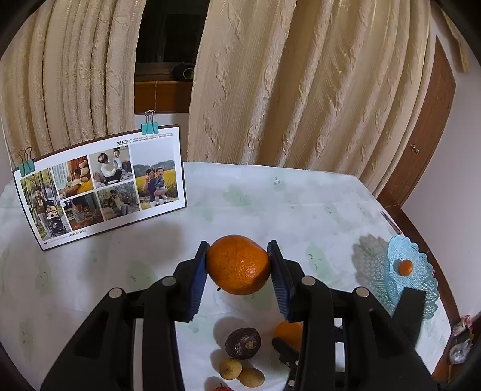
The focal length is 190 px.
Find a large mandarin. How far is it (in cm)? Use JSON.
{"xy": [237, 265], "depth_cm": 9.5}
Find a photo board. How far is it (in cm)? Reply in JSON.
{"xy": [99, 186], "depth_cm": 21.4}
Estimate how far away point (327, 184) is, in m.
0.49
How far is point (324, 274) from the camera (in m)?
0.27
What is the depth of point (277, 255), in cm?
10.1
